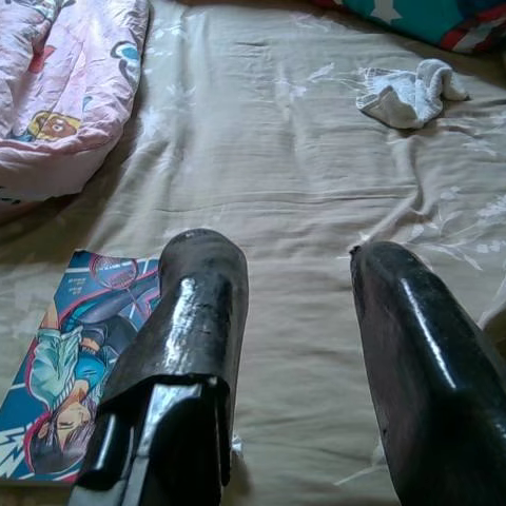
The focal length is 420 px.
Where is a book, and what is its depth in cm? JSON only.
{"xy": [34, 445], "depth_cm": 31.1}
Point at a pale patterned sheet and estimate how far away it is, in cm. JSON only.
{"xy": [248, 142], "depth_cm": 59.5}
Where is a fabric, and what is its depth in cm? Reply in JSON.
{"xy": [402, 99], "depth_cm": 63.3}
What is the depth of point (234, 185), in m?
0.536
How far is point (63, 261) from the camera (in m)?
0.442
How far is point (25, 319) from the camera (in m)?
0.395
